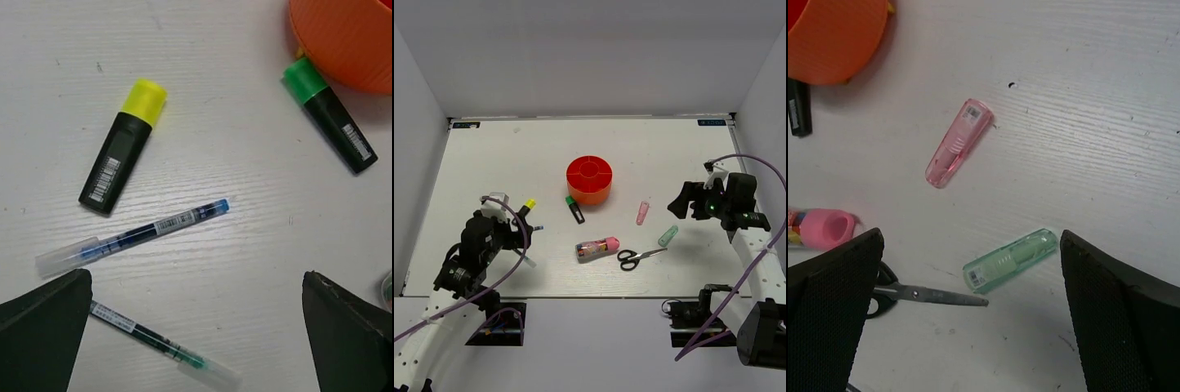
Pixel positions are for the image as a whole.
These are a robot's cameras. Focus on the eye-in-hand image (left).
### The green-capped marker at (x=330, y=113): how wide, in millimeters?
27 millimeters

### If I drew a straight line from the green-capped marker at (x=330, y=113) to the yellow-capped marker at (x=124, y=146), how long would it be, in millimeters?
168 millimeters

### Report the point-to-point distance between the orange-red organiser at (x=380, y=44) and the thin green-tipped pen at (x=163, y=346). (Unit: millimeters)
256 millimeters

